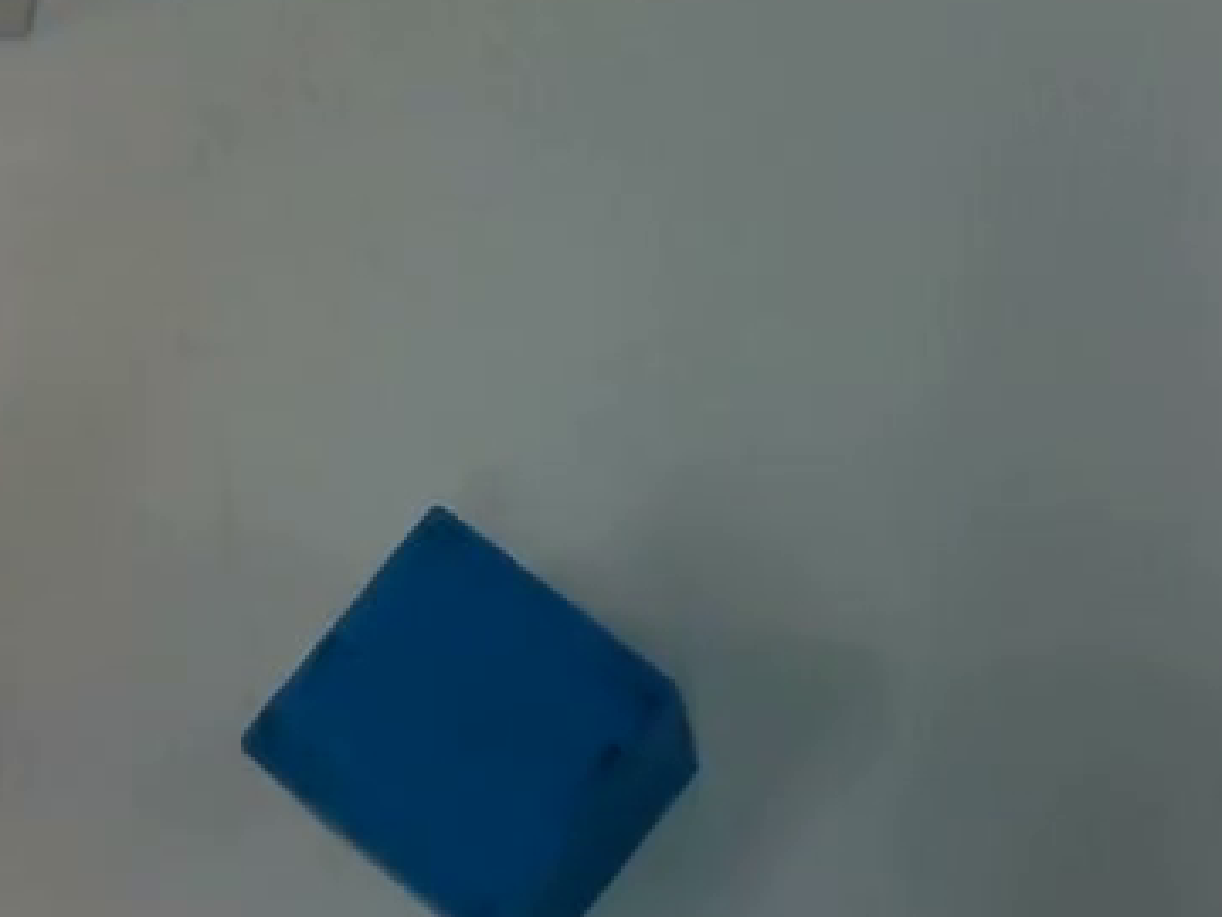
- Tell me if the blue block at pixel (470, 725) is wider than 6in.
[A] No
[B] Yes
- [A] No
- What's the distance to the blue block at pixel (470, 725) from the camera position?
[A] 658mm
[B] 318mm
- [B] 318mm
